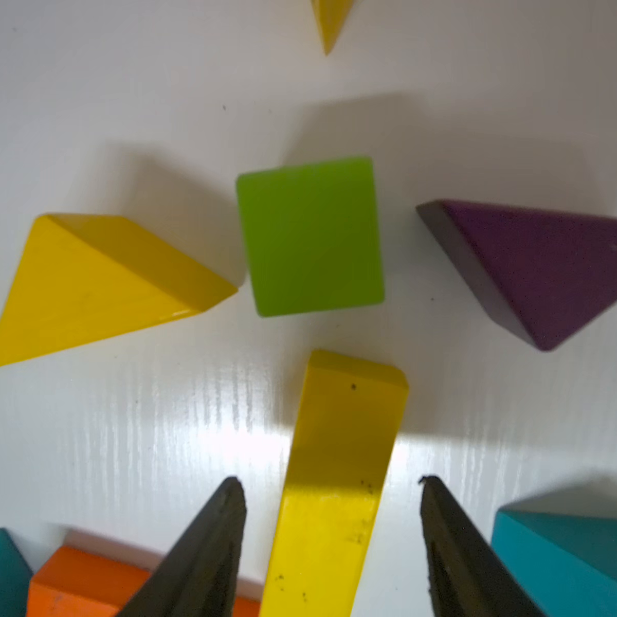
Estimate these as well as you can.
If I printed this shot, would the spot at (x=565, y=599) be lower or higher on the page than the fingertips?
In the shot, the spot at (x=565, y=599) appears lower than the fingertips.
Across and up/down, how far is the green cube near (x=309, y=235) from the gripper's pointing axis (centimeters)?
You'd move 0.5 centimeters left and 6.5 centimeters up.
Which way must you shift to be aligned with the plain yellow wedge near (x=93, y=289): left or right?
The answer is left.
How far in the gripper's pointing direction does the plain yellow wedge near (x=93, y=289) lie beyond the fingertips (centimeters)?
1.4 centimeters along the approach axis.
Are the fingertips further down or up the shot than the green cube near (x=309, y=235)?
In the shot, the fingertips appear further down.
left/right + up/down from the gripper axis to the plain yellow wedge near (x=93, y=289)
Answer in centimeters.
It's 5.8 centimeters left and 5.3 centimeters up.
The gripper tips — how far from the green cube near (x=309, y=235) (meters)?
0.067 meters.
